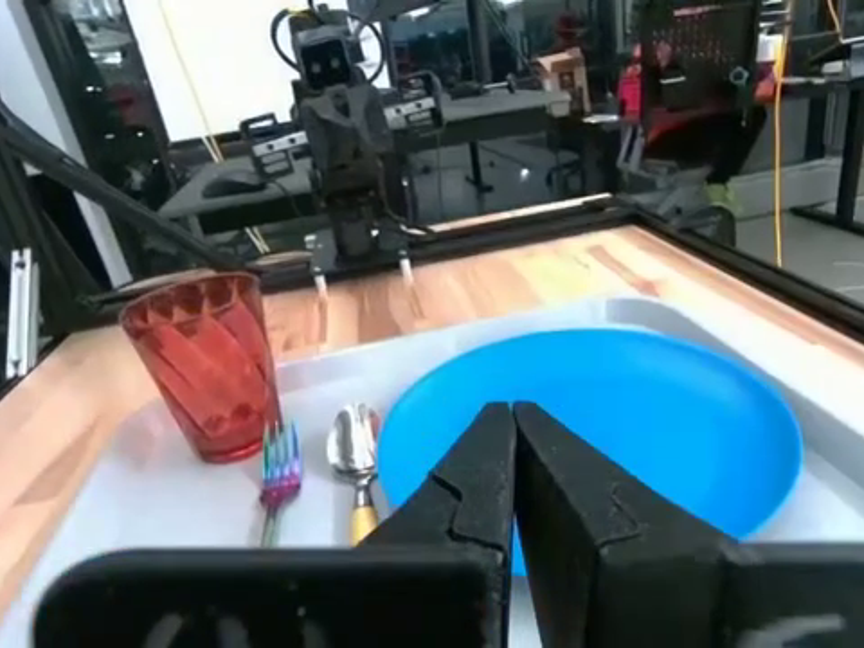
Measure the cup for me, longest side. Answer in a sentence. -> The maximum extent of the cup is roughly 12.6 centimeters.
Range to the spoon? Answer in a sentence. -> Measured from the camera, the spoon is 37.1 centimeters away.
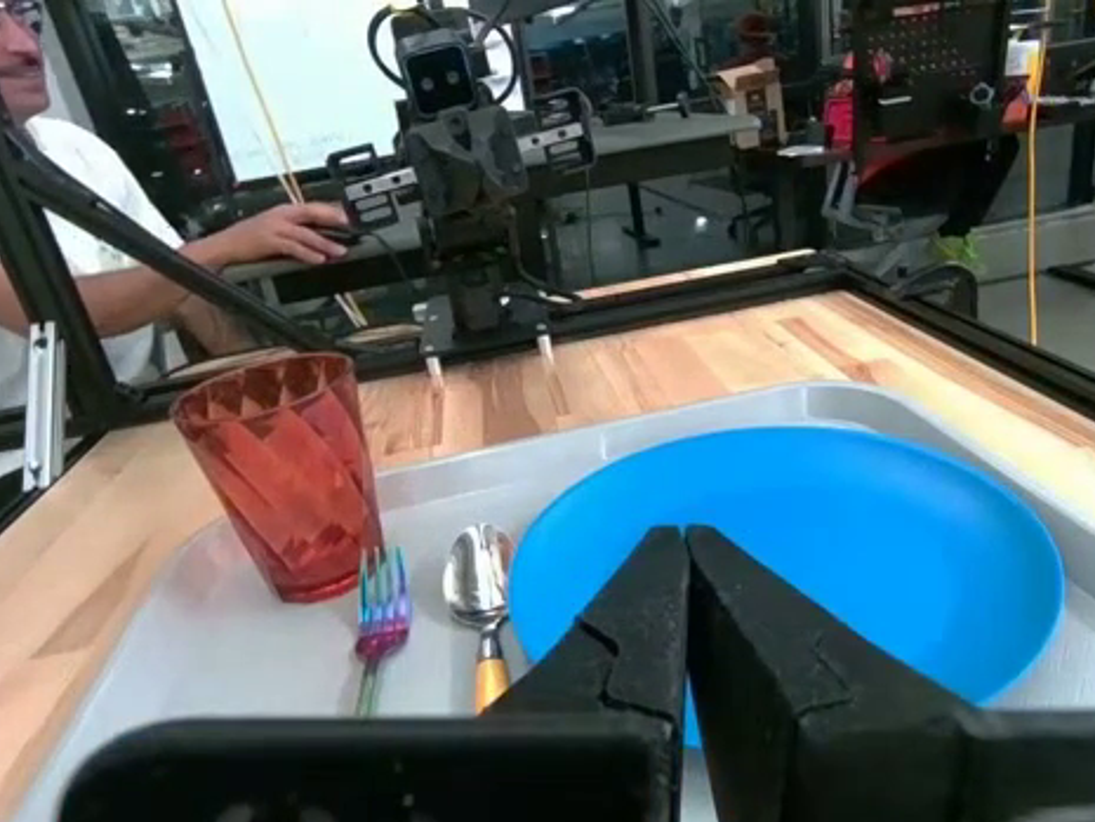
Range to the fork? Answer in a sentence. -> Measured from the camera, the fork is 39.0 centimeters away.
